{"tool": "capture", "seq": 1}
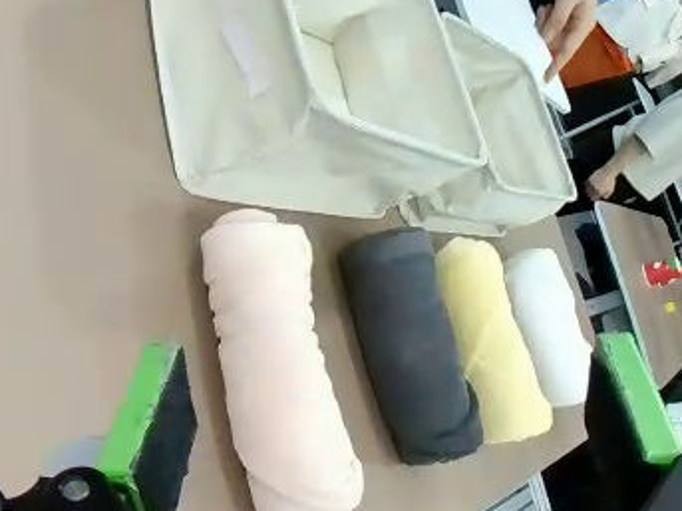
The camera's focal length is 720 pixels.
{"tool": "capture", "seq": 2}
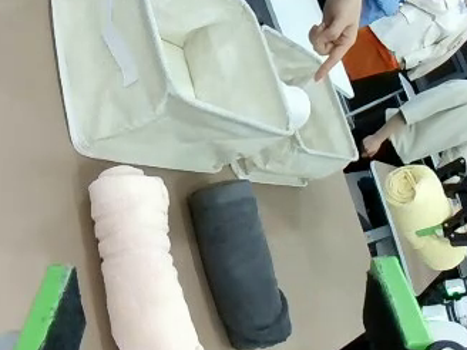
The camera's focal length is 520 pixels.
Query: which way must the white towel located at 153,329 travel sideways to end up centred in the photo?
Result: right
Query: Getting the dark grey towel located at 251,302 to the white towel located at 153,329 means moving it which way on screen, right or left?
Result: left
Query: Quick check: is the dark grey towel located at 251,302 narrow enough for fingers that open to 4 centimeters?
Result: no
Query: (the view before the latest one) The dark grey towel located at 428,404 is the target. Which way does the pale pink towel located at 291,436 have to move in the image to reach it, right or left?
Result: right
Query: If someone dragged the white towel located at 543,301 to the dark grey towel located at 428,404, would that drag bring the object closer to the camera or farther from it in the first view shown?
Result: closer
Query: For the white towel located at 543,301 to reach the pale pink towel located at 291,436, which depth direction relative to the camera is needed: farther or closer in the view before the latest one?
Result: closer
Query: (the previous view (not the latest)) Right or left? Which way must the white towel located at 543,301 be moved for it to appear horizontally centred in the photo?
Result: left
